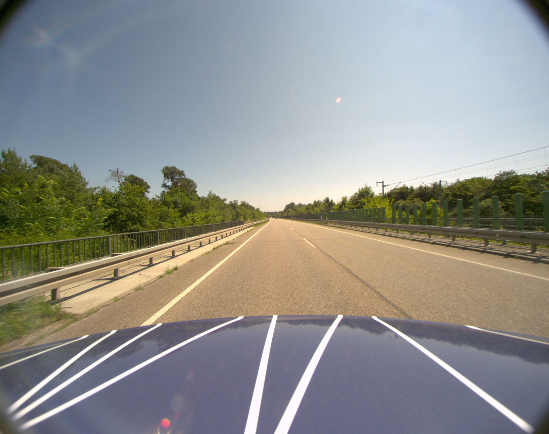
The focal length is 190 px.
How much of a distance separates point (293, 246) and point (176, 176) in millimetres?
49890

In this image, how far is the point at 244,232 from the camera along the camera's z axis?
66.9 ft

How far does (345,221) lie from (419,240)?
12.1 meters

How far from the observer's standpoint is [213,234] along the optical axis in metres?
12.6

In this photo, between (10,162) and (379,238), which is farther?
(10,162)

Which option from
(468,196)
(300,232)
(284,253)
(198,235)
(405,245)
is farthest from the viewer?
(468,196)

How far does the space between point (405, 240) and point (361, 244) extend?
255cm

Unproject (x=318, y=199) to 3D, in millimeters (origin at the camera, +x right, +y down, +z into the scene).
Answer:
(17045, -7629, 76315)

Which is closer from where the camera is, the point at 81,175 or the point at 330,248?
the point at 330,248

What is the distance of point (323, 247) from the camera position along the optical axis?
9.64 meters

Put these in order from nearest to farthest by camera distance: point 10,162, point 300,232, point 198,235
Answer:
1. point 198,235
2. point 300,232
3. point 10,162

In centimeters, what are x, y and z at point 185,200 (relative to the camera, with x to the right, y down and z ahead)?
(-2132, -443, 4543)

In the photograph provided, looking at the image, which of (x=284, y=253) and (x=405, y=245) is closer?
(x=284, y=253)

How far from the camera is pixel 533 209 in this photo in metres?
31.4

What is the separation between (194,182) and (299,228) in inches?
1583

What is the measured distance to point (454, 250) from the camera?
7.56 meters

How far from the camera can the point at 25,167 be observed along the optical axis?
73.1 feet

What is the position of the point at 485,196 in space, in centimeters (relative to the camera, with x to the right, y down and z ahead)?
(4545, -482, 4179)

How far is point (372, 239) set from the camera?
11617 mm

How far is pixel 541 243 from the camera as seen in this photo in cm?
550

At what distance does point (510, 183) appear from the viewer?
4083 cm

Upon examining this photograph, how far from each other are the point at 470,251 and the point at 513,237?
1192 mm

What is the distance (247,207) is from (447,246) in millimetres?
44145
